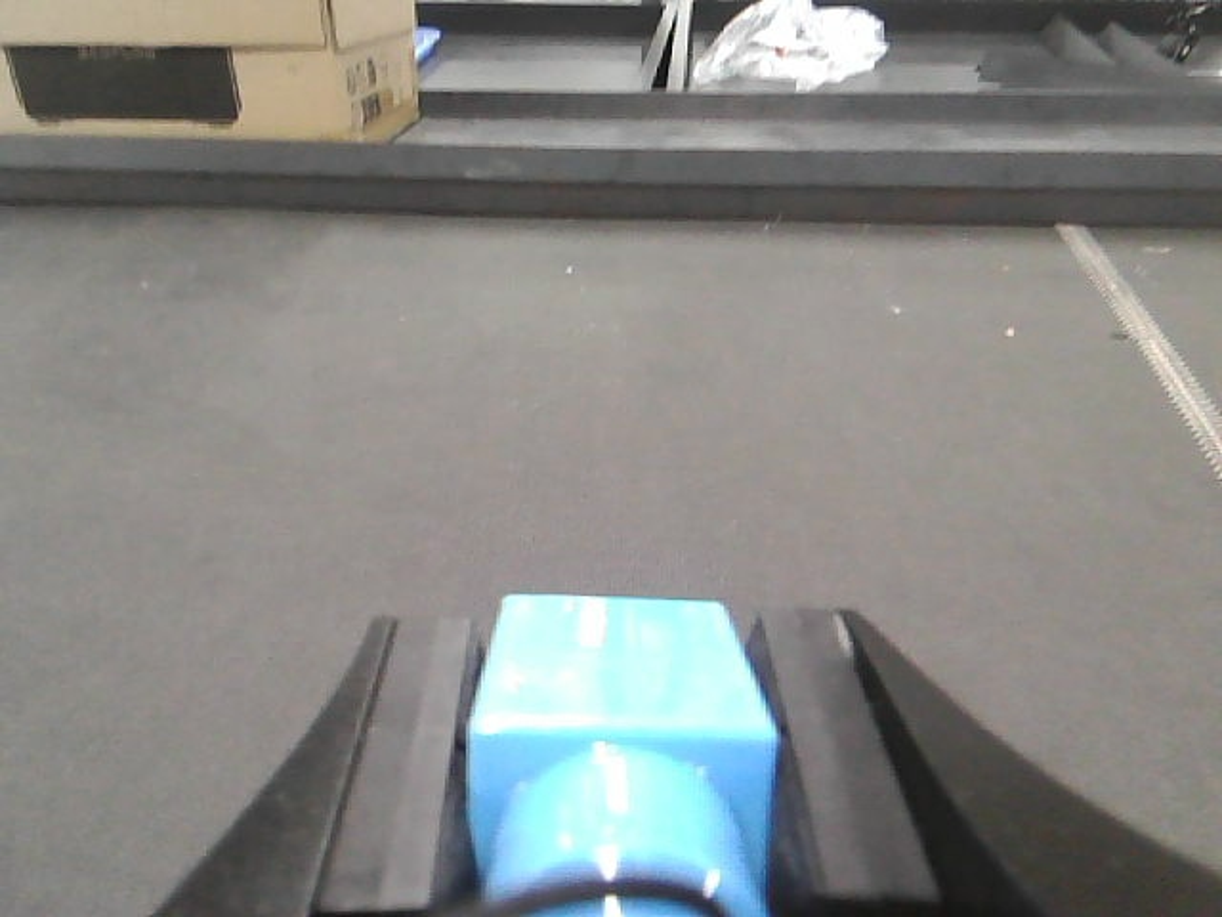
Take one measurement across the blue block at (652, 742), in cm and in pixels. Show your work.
True size ≈ 2.9 cm
Edges: (468, 741), (776, 743)
Apparent size = √((776 − 468)² + (743 − 741)²) = 308 px
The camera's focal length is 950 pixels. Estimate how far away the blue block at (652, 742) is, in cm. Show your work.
Distance from the camera = focal length × true size ÷ apparent size = 950 × 2.9 ÷ 308 = 8.9 cm
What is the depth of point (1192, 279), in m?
0.861
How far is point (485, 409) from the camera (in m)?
0.729
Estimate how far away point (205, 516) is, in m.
0.638
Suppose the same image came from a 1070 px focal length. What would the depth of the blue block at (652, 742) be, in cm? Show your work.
Distance from the camera = focal length × true size ÷ apparent size = 1070 × 2.9 ÷ 308 = 10.1 cm
